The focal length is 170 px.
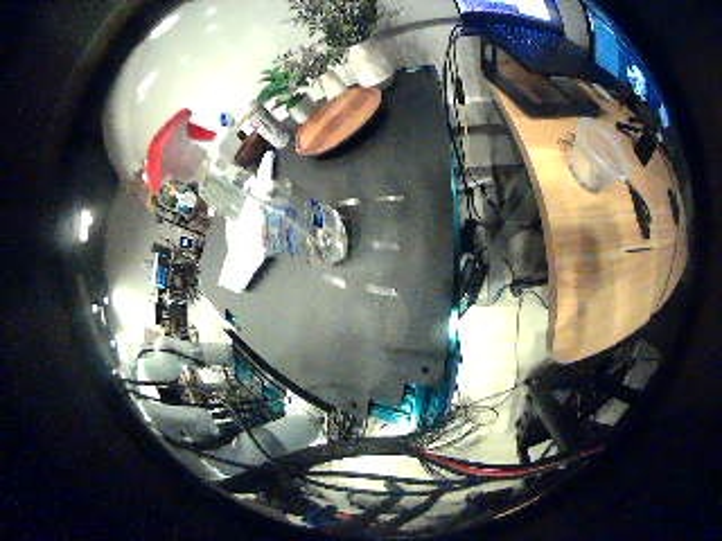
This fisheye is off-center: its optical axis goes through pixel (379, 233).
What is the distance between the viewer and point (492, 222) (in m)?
0.938

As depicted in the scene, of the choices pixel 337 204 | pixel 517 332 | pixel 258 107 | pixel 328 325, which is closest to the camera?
pixel 328 325

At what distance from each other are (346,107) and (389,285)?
43.5 centimetres

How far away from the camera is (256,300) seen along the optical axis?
31.5cm

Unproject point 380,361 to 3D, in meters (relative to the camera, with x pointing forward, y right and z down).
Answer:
(0.195, -0.006, 0.180)

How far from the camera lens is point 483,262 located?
884 mm

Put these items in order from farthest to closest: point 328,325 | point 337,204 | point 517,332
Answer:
point 517,332
point 337,204
point 328,325

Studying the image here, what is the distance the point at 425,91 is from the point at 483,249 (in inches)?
34.26

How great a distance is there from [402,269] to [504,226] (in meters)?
0.598

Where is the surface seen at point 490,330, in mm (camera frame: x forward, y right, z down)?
(784, 611, 580)

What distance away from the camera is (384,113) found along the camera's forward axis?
36.3cm

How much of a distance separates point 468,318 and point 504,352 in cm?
32.1

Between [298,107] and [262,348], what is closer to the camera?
[262,348]

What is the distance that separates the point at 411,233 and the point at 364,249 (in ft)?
0.251

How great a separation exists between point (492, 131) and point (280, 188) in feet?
2.925

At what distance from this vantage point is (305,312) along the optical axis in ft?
0.853

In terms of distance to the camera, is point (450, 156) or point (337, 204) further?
point (337, 204)

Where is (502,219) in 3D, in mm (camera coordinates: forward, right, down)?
(615, 485, -42)

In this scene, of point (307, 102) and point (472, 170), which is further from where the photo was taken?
point (472, 170)

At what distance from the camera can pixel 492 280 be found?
842mm

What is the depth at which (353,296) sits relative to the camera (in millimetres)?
241

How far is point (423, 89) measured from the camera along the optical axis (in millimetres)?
355

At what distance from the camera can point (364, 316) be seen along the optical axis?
225 mm
